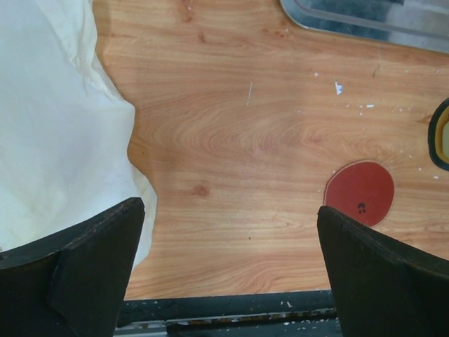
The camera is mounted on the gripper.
Query: Distance the end effector must still advance to draw level with the dark-rimmed coaster located at (x=438, y=128) in cm?
Result: 17.8 cm
Query: Horizontally speaking, is the dark-rimmed coaster located at (x=438, y=128) right of the tool tip?
Result: yes
